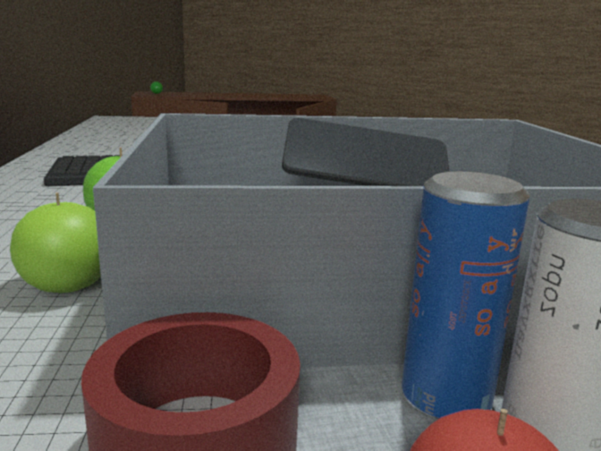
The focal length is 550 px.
spatial distance the phone at <360, 155> to the can at <462, 290> ... 23.7cm
Euclidean the surface at <490, 17>–the surface at <482, 232> ... 267.9cm
distance camera to the phone at <360, 155> ... 49.3cm
the can at <462, 290> observed depth ... 27.8cm
